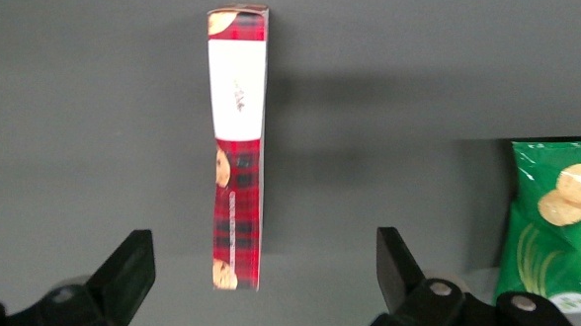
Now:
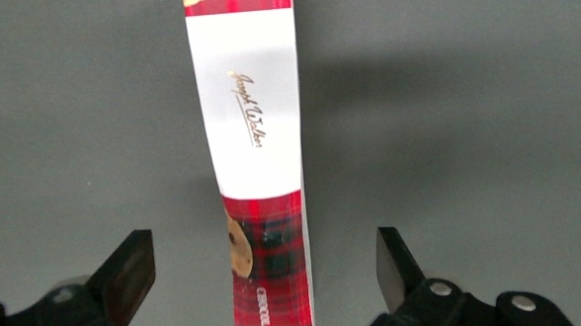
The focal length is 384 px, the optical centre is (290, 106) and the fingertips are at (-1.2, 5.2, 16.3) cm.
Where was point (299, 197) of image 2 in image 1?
[259, 142]
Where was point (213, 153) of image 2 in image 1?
[214, 115]
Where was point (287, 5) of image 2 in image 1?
[262, 39]
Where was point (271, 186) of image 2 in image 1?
[244, 134]
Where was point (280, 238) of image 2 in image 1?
[245, 164]
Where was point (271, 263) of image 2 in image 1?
[239, 178]
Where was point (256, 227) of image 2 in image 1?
[233, 157]
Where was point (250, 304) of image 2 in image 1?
[225, 204]
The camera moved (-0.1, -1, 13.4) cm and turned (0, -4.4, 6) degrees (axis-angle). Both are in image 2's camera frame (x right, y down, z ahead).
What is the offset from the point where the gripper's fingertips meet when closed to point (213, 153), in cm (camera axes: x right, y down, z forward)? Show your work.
Same point in image 1: (214, 115)
Lens distortion: small
Corrected for the turn = (214, 115) rotated by (0, 4.4, -6) degrees = (246, 121)
Parallax in x = 246 − 213 = 33 px
Pixels from centre = 246 − 290 = -44 px
Depth = (focal length × move right − pixels from centre × move ahead) / parallax = (384 × (-0.1) − (-44) × 13.4) / 33 = (-38.4 − (-589.6)) / 33 = 551.2 / 33 = 16.7 cm
Right of the camera = (x − centre x) × depth / focal length = (213 − 290) × 16.7 / 384 = -3.3 cm
Down from the camera = (y − centre y) × depth / focal length = (153 − 106) × 16.7 / 384 = 2.0 cm
From the fingertips = (right, down, depth) − fingertips = (-3.3, 2.0, 16.7) − (-1.2, 5.2, 16.3) = (-2.1, -3.2, 0.4) cm
Between the fingers? no
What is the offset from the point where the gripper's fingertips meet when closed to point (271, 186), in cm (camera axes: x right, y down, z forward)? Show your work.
Same point in image 1: (244, 134)
Lens distortion: small
Corrected for the turn = (244, 134) rotated by (0, 4.4, -6) degrees = (277, 137)
Parallax in y = 137 − 186 = -49 px
Pixels from centre = 137 − 106 = 31 px
Depth = (focal length × move down − pixels from centre × move ahead) / parallax = (384 × (-1) − 31 × 13.4) / (-49) = (-384 − 415.4) / (-49) = -799.4 / (-49) = 16.3 cm
Right of the camera = (x − centre x) × depth / focal length = (271 − 290) × 16.3 / 384 = -0.8 cm
Down from the camera = (y − centre y) × depth / focal length = (186 − 106) × 16.3 / 384 = 3.4 cm
From the fingertips = (right, down, depth) − fingertips = (-0.8, 3.4, 16.3) − (-1.2, 5.2, 16.3) = (0.4, -1.8, 0.0) cm
Between the fingers? no
